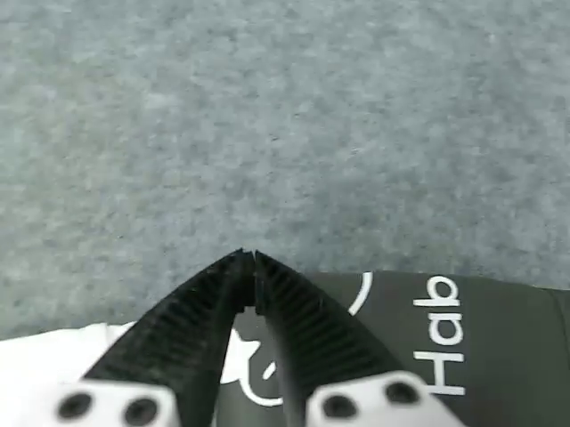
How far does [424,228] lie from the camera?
0.626 ft

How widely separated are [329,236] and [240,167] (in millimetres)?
52

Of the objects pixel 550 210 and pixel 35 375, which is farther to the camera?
pixel 550 210

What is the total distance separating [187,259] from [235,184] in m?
0.040

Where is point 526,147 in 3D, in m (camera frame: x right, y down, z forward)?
(0.122, -0.030, 0.201)

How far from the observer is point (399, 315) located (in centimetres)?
16.2

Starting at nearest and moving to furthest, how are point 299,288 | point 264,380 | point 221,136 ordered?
point 299,288 < point 264,380 < point 221,136

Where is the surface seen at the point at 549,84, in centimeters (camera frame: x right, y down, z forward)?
(13.8, -6.4, 20.7)

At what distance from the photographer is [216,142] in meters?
0.187

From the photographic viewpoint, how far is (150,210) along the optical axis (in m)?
0.180

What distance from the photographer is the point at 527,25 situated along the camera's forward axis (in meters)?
0.211

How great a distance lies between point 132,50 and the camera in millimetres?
190

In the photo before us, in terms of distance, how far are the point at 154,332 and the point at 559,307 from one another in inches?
6.70

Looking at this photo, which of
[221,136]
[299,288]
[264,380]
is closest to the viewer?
[299,288]

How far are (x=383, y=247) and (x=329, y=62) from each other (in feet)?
0.305

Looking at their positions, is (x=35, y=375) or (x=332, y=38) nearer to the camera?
(x=35, y=375)

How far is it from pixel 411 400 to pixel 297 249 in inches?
4.29

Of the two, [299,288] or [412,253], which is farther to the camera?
[412,253]

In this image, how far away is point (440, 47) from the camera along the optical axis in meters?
0.204

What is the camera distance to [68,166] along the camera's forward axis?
18.0cm

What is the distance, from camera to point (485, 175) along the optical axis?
0.646ft

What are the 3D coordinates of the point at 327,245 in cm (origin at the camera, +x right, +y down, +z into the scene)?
(2.2, 1.7, 18.6)

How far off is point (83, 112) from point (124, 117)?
0.059 ft
